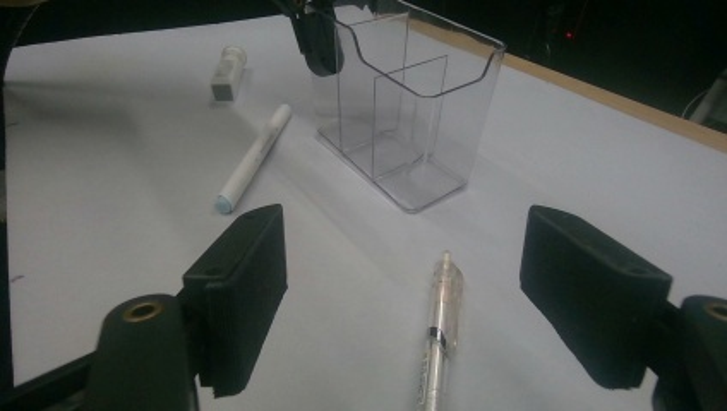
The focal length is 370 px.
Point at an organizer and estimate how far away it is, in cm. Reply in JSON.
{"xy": [402, 103], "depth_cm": 21.3}
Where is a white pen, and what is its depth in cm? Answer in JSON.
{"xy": [448, 283], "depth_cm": 20.0}
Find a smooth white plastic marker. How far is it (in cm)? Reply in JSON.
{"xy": [235, 185], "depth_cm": 24.8}
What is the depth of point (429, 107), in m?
0.201
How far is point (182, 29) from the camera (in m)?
0.523
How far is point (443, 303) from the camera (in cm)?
18.8
